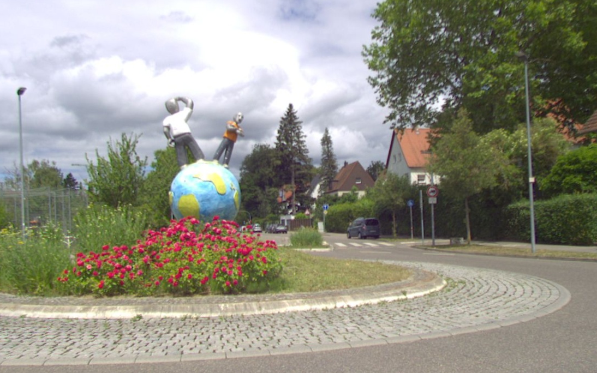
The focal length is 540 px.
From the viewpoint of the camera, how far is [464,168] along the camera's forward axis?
27527 millimetres

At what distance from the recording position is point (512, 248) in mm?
25744

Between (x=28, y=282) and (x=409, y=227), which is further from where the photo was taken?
(x=409, y=227)

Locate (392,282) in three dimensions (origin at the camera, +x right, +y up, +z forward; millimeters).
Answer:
(1890, -1891, 10958)

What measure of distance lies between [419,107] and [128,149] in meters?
24.9

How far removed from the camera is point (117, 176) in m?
31.7

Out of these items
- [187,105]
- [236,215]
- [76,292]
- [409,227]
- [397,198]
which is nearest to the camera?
[76,292]

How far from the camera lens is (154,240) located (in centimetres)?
1084

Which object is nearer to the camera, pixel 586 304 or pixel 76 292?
pixel 586 304

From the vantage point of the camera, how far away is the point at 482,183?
27.4 metres

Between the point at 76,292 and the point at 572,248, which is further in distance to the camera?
the point at 572,248

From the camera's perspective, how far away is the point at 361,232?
45.1m

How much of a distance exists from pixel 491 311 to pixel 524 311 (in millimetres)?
501

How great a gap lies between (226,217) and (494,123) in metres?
30.3

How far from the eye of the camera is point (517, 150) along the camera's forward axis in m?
31.7

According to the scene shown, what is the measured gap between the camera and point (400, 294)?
9979mm

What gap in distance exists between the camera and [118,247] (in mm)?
11496

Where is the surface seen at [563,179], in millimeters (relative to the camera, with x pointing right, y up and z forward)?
(13209, 320, 27382)

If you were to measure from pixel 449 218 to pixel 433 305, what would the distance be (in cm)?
2932

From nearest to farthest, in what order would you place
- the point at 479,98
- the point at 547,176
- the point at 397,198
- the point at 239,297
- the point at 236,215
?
the point at 239,297 → the point at 236,215 → the point at 547,176 → the point at 479,98 → the point at 397,198

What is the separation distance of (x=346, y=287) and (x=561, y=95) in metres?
32.7

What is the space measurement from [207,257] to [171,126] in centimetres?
524

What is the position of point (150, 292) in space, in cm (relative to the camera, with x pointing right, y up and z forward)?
(-257, -178, 934)
